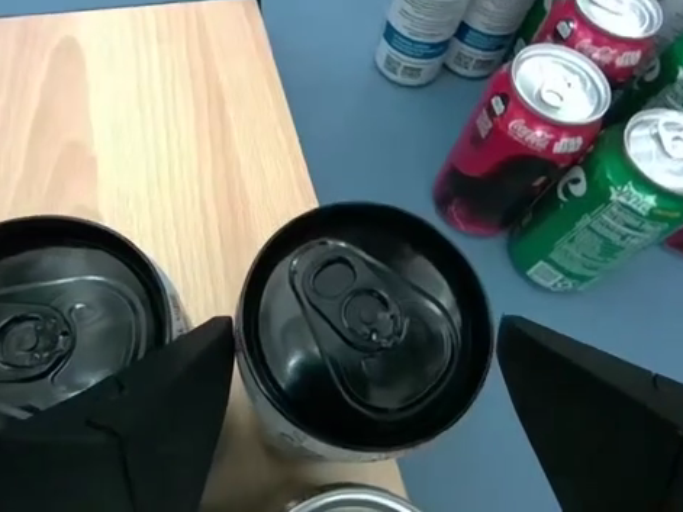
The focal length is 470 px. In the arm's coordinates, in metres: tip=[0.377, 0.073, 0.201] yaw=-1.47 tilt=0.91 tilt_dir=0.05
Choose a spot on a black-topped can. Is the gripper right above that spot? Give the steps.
Black-topped can: pixel (361, 327)
Going straight down, the gripper lands at: (366, 337)
Gap right in the picture ≈ -0.003 m
Gap up in the picture ≈ -0.004 m
Picture right, in the arm's axes = (cos(yaw), sin(yaw)) = (cos(-1.47), sin(-1.47)) = (0.101, -0.995)
Picture up, in the arm's axes = (-sin(yaw), cos(yaw)) = (0.995, 0.101)
Move = gap right * picture right + gap up * picture up = -0.003 * (0.101, -0.995) + (-0.004) * (0.995, 0.101) = (-0.004, 0.003) m
Goal = tip + move = (0.377, 0.073) + (-0.004, 0.003) = (0.373, 0.076) m
Length of the move = sqrt((-0.004)^2 + 0.003^2) = 0.005 m
Lined up (within 0.02 m)? 0.005 < 0.02, so yes
